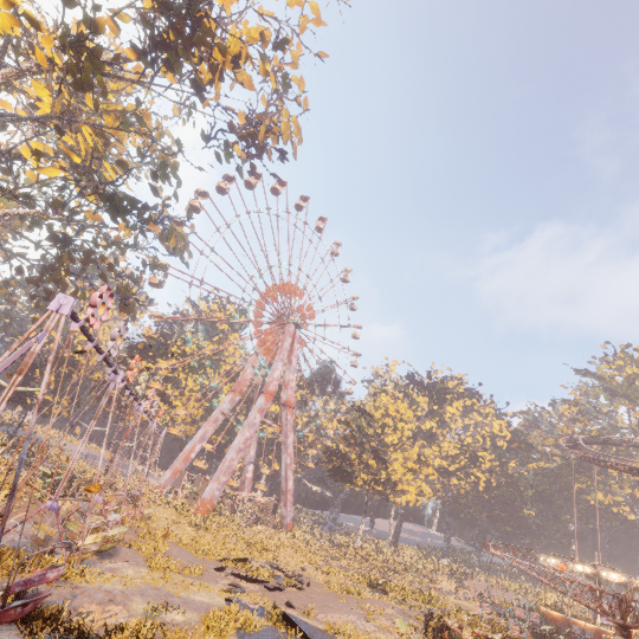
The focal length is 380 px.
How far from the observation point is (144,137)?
21393mm

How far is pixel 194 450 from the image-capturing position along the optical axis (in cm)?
4517

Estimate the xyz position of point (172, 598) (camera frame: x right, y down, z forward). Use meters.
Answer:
(-4.68, 8.86, 11.45)

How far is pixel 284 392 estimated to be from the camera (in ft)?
168

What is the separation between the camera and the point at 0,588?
912 cm

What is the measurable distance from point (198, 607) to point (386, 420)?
3691 cm

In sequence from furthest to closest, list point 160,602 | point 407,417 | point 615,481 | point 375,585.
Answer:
1. point 615,481
2. point 407,417
3. point 375,585
4. point 160,602

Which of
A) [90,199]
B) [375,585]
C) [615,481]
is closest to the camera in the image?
[90,199]

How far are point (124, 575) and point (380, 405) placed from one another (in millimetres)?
36163

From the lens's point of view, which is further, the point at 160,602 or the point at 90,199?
the point at 90,199

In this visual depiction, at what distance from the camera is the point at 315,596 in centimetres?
1740

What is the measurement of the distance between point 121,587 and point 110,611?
4.62 ft

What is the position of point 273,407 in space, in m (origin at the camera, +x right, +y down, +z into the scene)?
(-9.54, 18.52, 77.38)

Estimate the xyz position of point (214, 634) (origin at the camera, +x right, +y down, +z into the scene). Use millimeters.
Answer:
(-2713, 8170, 9312)

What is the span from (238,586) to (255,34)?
24.2 m

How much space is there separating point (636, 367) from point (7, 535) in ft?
275

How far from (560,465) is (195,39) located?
8039 cm

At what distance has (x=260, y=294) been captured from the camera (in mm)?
51192

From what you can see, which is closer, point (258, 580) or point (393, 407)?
point (258, 580)

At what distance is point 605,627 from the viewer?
28.3 metres

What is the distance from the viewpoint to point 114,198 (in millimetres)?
19657

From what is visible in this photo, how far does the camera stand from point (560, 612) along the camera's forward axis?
102ft

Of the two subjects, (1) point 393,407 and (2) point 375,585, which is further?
(1) point 393,407
